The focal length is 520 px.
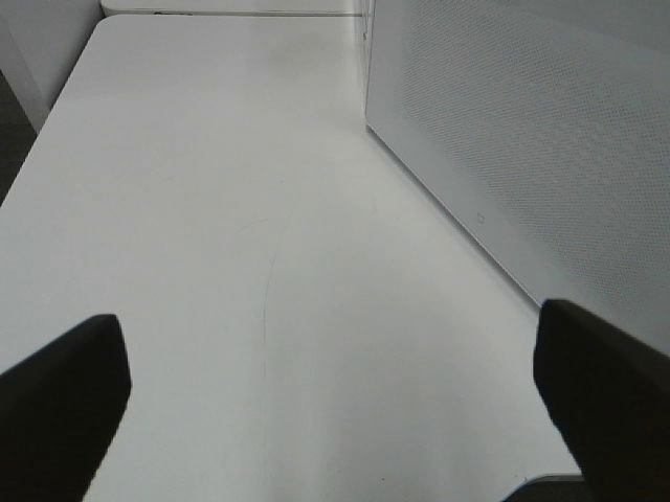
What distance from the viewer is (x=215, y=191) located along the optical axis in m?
0.50

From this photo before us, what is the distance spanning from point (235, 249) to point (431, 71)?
22.5 centimetres

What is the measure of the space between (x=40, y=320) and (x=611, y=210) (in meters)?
0.41

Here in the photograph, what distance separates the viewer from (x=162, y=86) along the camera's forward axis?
61.5cm

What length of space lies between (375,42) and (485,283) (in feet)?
0.81

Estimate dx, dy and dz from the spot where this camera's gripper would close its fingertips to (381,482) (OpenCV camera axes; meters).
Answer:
(0.031, 0.130, 0.210)

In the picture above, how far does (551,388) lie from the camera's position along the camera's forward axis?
11.6 cm

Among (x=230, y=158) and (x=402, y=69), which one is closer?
(x=402, y=69)

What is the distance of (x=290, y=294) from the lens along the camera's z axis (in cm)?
42.4

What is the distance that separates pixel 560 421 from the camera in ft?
0.37

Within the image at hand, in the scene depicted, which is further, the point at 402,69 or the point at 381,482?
the point at 402,69

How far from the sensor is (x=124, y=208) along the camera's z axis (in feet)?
1.60

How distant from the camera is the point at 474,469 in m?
0.34

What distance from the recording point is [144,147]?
1.784 feet

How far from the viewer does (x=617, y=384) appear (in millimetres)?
92

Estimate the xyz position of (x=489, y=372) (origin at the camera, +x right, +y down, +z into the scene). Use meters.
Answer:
(0.114, 0.106, 0.379)

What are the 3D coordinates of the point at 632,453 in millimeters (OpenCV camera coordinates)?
(51, 38, 88)

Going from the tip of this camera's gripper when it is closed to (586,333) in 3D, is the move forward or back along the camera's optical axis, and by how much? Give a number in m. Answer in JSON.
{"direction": "back", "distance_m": 0.020}

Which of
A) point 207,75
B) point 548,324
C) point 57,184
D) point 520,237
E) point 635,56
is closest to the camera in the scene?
point 548,324

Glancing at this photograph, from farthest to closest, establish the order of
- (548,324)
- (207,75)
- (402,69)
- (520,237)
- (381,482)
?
(207,75) → (402,69) → (520,237) → (381,482) → (548,324)

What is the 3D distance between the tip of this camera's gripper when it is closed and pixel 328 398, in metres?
0.26

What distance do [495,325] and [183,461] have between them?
0.24 metres

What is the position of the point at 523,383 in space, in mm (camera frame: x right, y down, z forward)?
(137, 112, 374)

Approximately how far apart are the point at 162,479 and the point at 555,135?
0.33 metres

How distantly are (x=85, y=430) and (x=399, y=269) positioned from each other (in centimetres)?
35.3

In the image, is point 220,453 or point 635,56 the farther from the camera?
point 220,453

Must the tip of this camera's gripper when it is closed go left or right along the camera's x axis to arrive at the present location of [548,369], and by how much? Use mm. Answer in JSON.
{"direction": "right", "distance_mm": 48}
